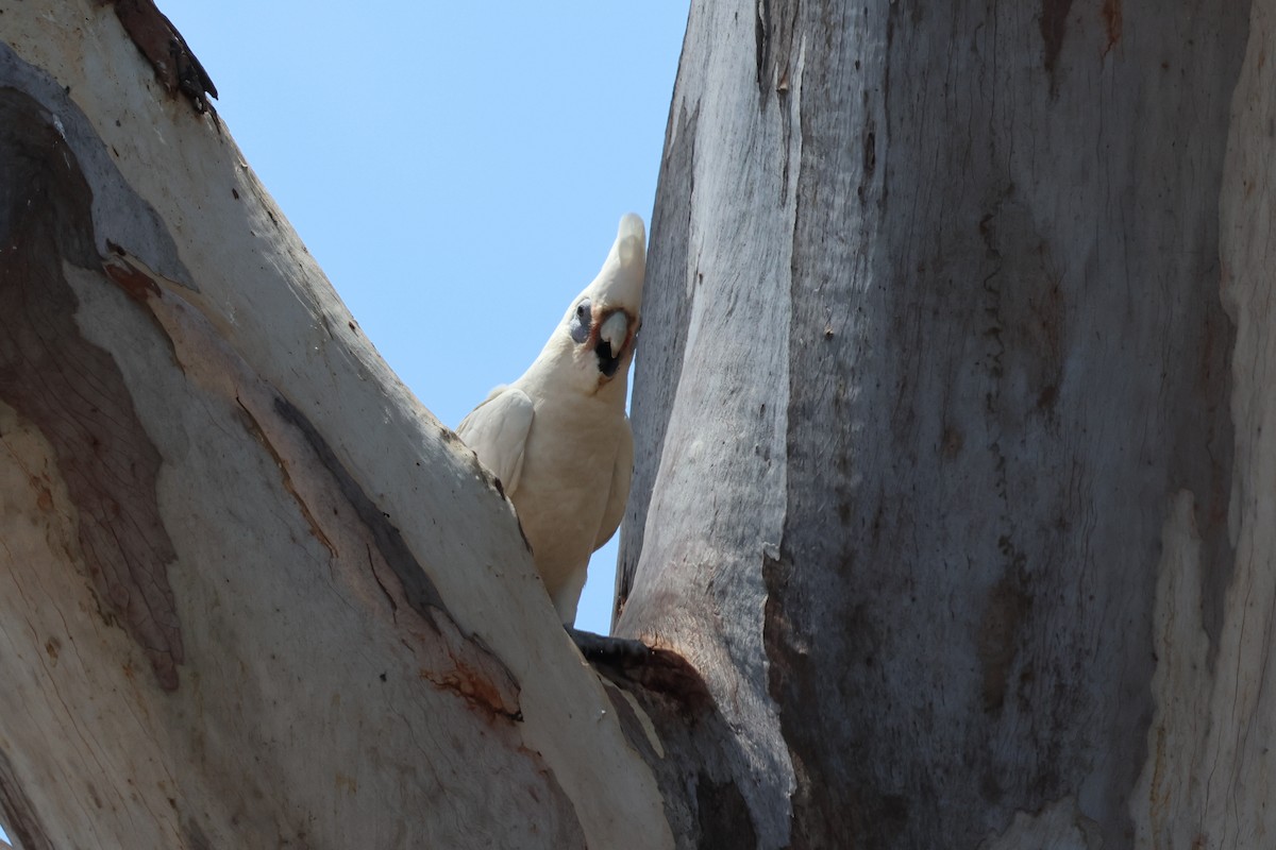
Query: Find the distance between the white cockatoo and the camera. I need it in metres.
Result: 1.42 m.
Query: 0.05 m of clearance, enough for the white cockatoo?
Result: Nope.
